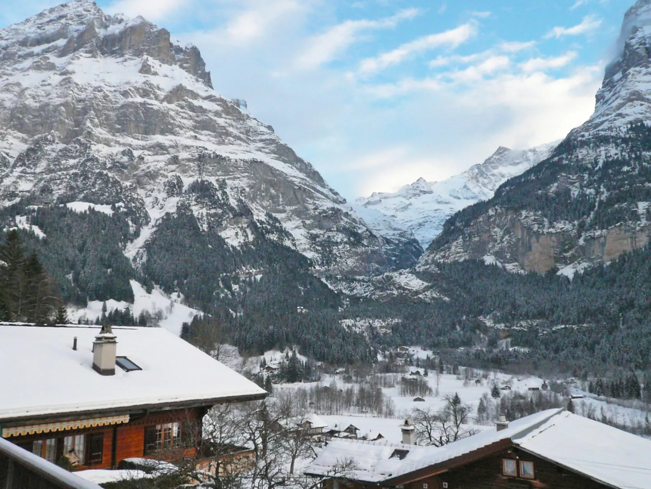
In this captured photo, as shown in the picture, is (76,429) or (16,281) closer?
(76,429)

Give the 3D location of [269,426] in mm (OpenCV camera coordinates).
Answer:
(-2053, 6704, 19703)

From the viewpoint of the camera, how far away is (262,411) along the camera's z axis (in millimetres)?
21078

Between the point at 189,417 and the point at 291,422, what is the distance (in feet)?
69.9

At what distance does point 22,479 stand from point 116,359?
741 inches

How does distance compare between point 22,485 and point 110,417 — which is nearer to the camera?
point 22,485

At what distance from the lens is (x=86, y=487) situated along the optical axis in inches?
122

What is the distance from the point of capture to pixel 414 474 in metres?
24.2

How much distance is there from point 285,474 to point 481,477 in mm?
8614

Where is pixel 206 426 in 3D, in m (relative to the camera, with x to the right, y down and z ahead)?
(-5.29, 8.07, 23.78)

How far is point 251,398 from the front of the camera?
72.4 ft

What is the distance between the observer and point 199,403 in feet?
67.0

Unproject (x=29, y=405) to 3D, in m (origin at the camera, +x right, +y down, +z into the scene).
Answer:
(-9.18, 5.00, 16.61)

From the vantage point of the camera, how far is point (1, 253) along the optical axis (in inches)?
2584

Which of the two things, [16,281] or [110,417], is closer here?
[110,417]

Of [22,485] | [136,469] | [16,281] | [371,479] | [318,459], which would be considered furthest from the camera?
[16,281]

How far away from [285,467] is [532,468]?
18.1 meters

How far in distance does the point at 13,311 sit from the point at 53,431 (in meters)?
48.1

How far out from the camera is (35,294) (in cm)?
6425

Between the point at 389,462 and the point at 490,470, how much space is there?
7.00 m

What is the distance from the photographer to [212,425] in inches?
762

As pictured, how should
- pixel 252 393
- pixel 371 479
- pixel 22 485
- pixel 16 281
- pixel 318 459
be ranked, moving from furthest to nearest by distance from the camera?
pixel 16 281 > pixel 318 459 > pixel 371 479 > pixel 252 393 > pixel 22 485

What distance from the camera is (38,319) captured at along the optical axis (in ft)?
198
